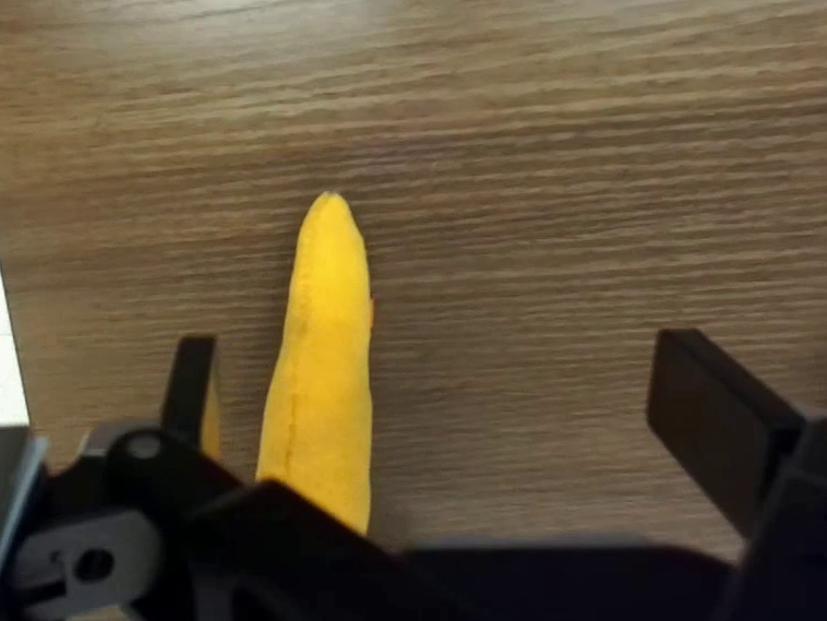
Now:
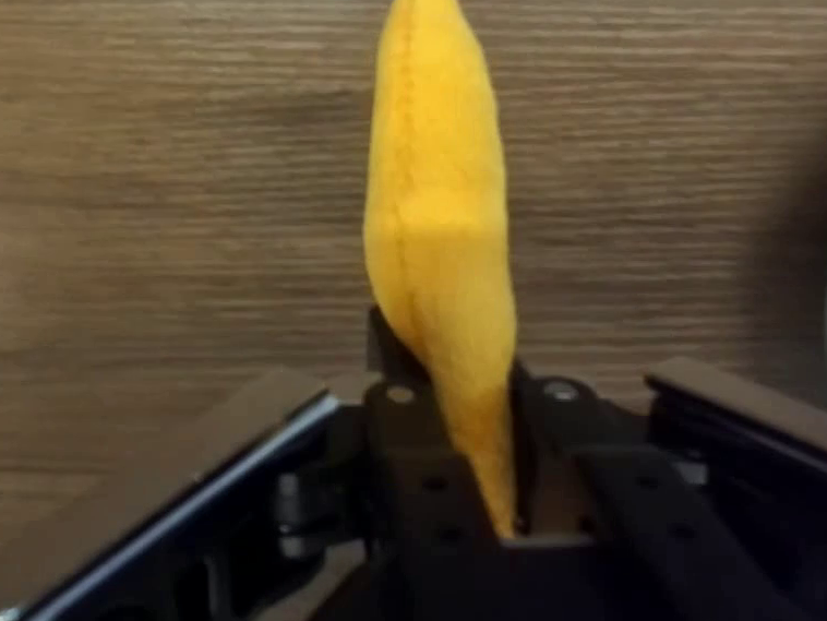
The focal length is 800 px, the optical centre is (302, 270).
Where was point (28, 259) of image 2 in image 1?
hidden
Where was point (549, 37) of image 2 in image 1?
[610, 330]
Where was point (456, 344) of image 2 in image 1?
moved
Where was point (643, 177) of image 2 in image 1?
hidden
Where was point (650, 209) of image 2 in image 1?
hidden
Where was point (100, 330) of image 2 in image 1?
hidden
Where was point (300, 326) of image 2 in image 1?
hidden
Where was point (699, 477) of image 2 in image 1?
on the gripper
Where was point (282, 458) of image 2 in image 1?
on the gripper
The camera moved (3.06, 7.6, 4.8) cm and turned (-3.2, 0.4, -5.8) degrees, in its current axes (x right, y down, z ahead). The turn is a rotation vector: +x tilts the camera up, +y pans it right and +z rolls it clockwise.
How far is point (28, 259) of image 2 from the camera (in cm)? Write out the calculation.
Same point in image 1: hidden, so can't triangulate
Estimated depth ≈ 24.2 cm
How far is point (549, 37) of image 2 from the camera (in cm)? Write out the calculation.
Same point in image 1: (610, 330)
Lens distortion: small
Corrected for the turn = (610, 330) rotated by (3.2, -0.4, 5.8) degrees = (597, 315)
Parallax in y = 315 - 37 = 278 px
Pixels from centre = 315 - 270 = 45 px
Depth = (focal length × move down - pixels from centre × move ahead) / parallax = (800 × 7.6 - 45 × 4.8) / 278 = (6080 - 216) / 278 = 5864 / 278 = 21.1 cm
